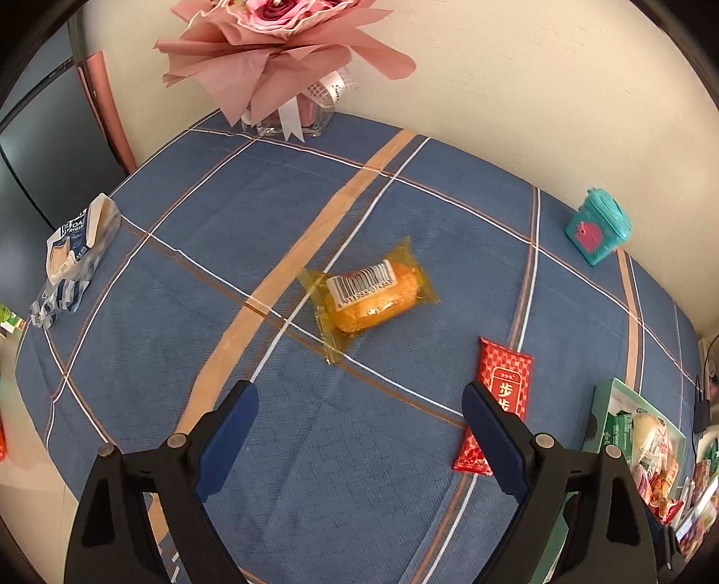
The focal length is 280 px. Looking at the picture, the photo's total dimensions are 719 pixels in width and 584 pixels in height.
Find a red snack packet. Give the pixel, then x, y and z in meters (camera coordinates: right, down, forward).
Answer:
[513,381], at (0.137, 0.065, 0.211)

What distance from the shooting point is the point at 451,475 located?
18.4 cm

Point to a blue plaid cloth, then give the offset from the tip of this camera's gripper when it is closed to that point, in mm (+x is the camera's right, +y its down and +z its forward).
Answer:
(359, 471), offset (1, 89, 53)

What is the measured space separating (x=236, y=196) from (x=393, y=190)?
0.195 metres

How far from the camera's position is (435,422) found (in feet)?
0.668

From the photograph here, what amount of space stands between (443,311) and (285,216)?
0.194 metres

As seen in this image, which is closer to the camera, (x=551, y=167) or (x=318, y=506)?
(x=318, y=506)

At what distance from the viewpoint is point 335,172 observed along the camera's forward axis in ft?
1.066

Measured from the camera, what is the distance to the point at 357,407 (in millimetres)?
206

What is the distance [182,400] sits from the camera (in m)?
0.193

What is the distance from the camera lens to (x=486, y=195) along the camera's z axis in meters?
0.325

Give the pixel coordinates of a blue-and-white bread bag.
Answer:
[74,256]

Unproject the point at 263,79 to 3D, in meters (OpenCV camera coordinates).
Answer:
(-0.114, -0.274, 0.230)

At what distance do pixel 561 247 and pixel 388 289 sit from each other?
284 mm

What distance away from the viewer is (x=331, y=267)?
0.850 ft

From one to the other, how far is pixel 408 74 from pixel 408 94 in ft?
0.461

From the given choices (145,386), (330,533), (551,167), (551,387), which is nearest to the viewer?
(330,533)

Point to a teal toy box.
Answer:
[600,229]

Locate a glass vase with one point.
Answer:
(319, 122)

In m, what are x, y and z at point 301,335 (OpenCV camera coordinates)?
(-0.048, 0.023, 0.228)

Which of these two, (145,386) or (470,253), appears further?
(470,253)

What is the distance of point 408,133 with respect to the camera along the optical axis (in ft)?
1.273
